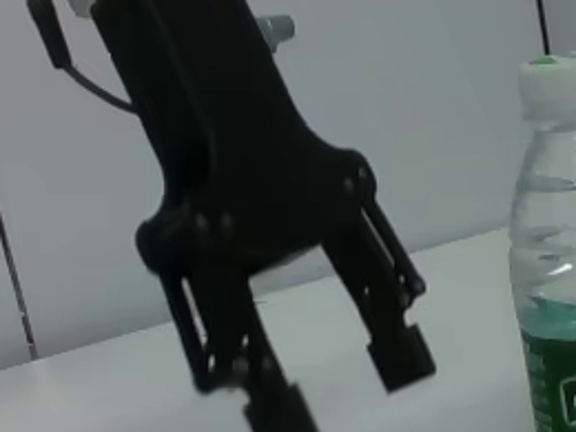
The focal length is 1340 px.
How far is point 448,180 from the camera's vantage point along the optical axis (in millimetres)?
969

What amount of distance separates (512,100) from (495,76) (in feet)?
0.077

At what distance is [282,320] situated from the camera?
2.819 feet

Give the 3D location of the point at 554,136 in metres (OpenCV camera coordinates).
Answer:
(0.094, -0.028, 0.468)

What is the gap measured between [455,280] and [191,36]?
0.492 meters

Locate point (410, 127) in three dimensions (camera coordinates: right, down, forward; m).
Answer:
(0.088, -0.063, 0.953)

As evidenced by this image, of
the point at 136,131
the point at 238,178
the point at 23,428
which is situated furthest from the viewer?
the point at 136,131

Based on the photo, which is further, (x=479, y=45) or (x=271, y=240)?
(x=479, y=45)

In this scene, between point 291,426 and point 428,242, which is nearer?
point 291,426

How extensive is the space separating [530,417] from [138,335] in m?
0.339

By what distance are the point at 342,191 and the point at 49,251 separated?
0.496 meters

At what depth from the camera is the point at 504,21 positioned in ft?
3.156

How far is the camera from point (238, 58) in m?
0.417

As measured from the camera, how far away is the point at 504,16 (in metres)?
0.962

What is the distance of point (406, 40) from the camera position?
3.085ft

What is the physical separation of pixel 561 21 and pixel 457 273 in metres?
0.204

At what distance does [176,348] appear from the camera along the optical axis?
0.845 meters

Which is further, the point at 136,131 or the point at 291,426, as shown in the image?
the point at 136,131

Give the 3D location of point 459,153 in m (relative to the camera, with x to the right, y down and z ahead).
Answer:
(0.125, -0.045, 0.968)

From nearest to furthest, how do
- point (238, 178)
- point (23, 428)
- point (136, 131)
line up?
1. point (238, 178)
2. point (23, 428)
3. point (136, 131)

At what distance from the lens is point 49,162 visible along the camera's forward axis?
87.7 centimetres

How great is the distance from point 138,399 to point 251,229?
37.8cm

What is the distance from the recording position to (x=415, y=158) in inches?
37.71
